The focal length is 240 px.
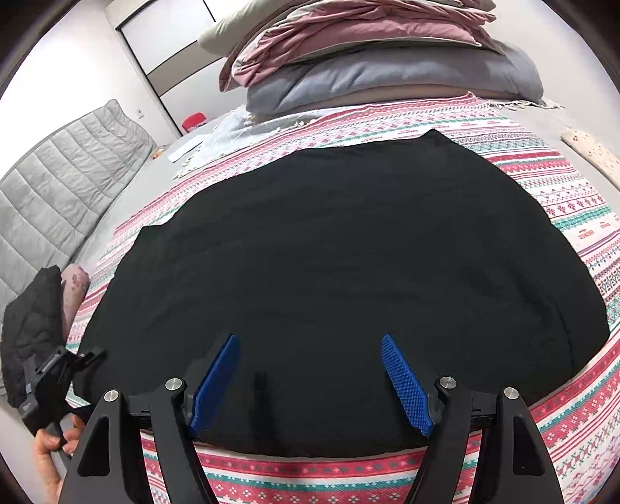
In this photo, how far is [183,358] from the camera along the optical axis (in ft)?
0.676

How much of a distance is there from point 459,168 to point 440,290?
0.169 metres

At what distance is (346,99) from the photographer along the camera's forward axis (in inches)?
19.17

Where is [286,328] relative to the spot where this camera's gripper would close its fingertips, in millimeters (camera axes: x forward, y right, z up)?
(62, -20, -10)

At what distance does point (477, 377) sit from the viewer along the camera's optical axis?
0.401 ft

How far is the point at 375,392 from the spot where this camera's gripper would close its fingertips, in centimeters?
6.3

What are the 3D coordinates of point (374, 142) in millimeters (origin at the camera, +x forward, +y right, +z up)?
(311, 96, 193)

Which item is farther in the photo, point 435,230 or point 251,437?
point 435,230

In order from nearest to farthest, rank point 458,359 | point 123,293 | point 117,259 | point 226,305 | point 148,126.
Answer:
point 458,359 → point 226,305 → point 123,293 → point 117,259 → point 148,126

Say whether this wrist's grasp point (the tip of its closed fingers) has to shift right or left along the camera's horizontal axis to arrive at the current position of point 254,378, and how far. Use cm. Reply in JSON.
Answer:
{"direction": "left", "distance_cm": 4.5}

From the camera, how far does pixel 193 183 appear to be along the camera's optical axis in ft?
1.696

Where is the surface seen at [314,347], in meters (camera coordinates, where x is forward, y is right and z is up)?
(0.176, 0.003, -0.057)

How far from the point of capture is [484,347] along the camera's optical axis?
130mm

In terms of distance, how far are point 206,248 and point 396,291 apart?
23.2 centimetres

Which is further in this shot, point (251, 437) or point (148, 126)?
point (148, 126)

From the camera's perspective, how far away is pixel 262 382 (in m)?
0.171

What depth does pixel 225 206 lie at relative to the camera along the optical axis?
1.068ft

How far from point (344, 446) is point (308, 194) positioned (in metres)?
0.258

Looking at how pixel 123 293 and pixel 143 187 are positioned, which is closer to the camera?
pixel 123 293

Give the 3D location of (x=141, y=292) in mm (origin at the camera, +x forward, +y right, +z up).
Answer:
(286, -246, -29)

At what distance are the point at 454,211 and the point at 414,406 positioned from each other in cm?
19.6

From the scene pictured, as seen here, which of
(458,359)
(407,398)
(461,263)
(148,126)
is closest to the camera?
(407,398)

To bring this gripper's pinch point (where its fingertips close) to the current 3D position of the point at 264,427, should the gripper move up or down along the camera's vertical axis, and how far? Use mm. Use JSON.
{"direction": "down", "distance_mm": 78}

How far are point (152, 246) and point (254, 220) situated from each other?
216mm

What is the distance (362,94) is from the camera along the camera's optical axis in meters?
0.471

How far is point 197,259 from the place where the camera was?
0.280 meters

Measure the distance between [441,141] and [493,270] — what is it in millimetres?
218
